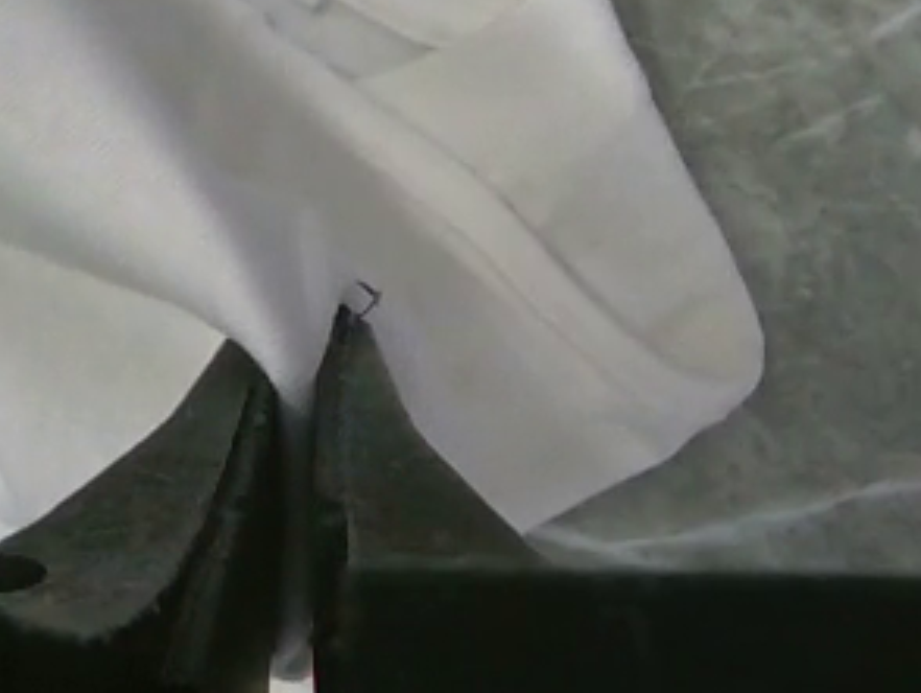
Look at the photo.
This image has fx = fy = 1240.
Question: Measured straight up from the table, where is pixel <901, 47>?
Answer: Its height is 0.000 metres.

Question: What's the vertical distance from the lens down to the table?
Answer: It's 0.206 metres up.

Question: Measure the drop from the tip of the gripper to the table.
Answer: The tips are 0.067 metres up.

